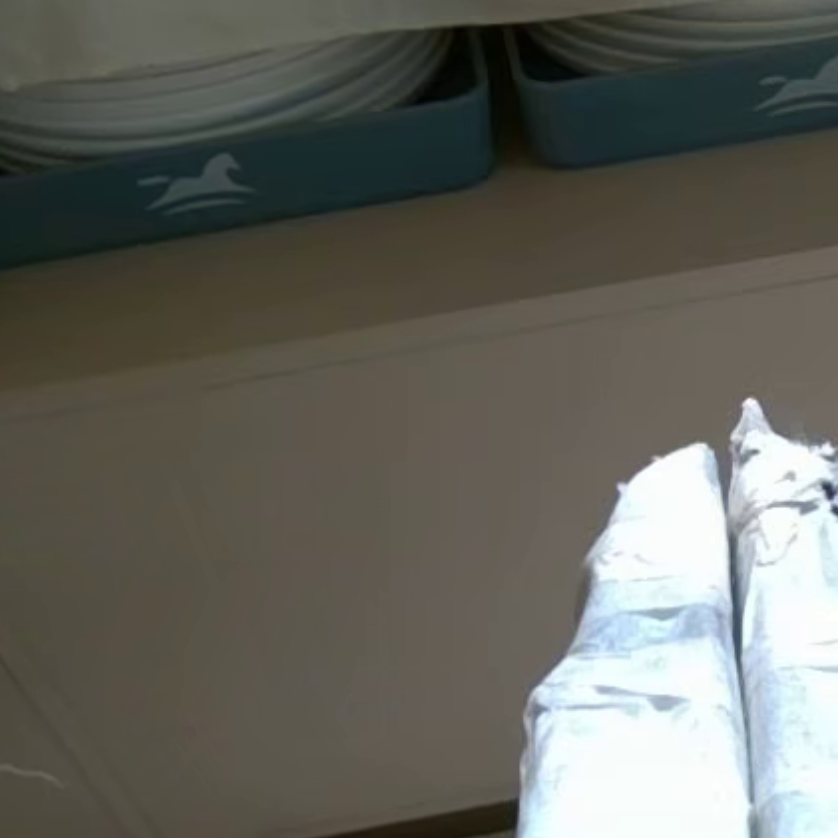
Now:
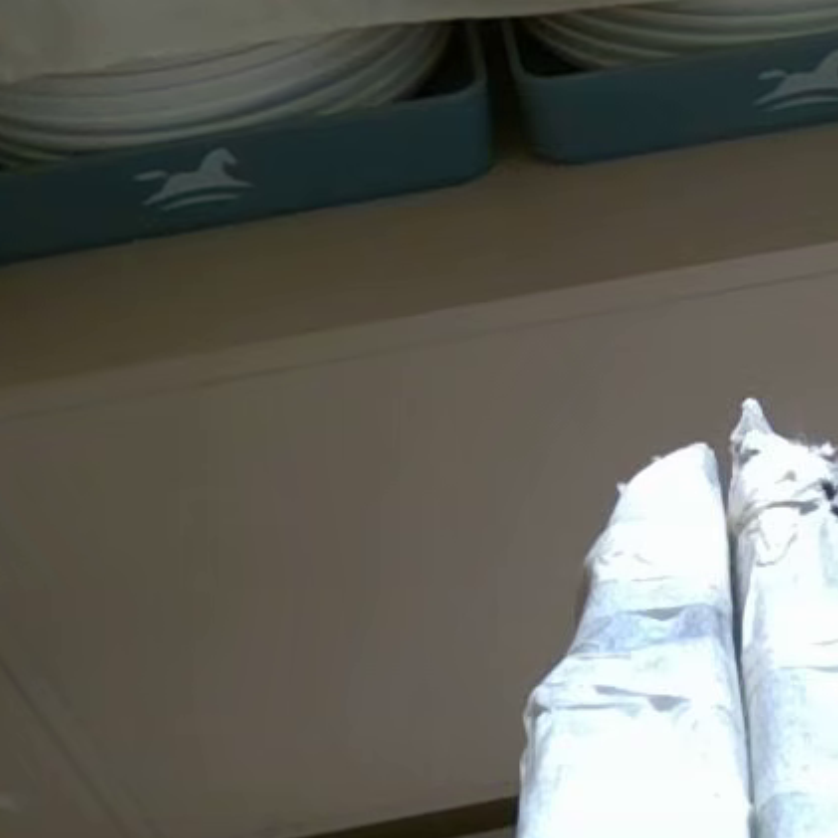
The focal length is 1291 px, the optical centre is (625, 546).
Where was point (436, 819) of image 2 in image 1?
[437, 822]
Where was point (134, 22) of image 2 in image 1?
[138, 28]
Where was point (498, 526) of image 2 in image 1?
[499, 529]
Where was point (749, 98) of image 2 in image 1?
[750, 103]
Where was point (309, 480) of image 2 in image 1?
[311, 484]
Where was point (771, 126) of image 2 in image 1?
[771, 131]
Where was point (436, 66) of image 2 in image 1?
[438, 72]
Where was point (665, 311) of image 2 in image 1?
[666, 315]
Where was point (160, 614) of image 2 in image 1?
[162, 617]
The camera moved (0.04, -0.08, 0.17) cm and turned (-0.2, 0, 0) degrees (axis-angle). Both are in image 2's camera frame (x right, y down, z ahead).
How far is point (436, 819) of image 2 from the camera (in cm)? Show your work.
In image 1: (437, 822)
Lens distortion: small
Corrected for the turn = (437, 822) rotated by (0.2, 0, 0) degrees = (437, 817)
Shift in y = 817 - 819 = -2 px, too small to triangulate
Depth ≈ 77.8 cm
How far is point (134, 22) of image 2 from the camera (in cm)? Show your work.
In image 1: (138, 28)
Lens distortion: small
Corrected for the turn = (138, 28) rotated by (0.2, 0, 0) degrees = (137, 23)
Shift in x = 137 - 134 = 3 px, too small to triangulate
Depth ≈ 48.6 cm
